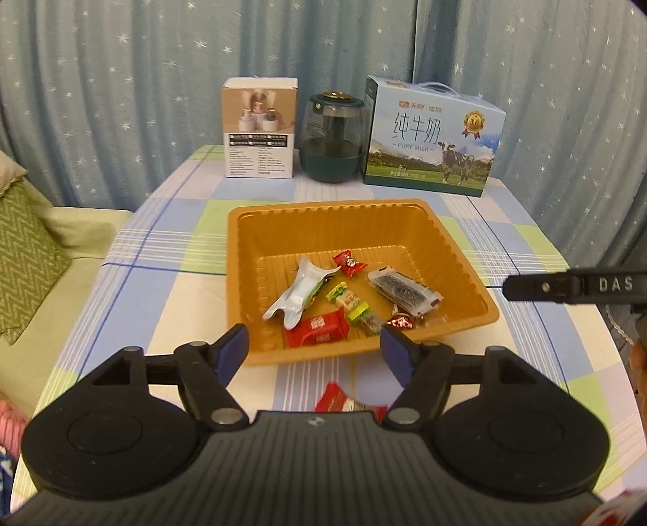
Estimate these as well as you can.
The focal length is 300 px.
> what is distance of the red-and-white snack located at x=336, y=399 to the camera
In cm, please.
23.9
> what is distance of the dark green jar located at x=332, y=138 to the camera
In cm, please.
50.9
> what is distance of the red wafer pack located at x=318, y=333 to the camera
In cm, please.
29.1
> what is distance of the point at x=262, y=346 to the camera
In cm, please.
29.7
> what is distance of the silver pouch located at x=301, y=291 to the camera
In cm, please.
33.2
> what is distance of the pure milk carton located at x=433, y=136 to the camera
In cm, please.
51.1
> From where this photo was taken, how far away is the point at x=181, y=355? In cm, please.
8.9
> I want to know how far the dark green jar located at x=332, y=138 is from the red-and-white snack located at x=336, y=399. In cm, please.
42.8
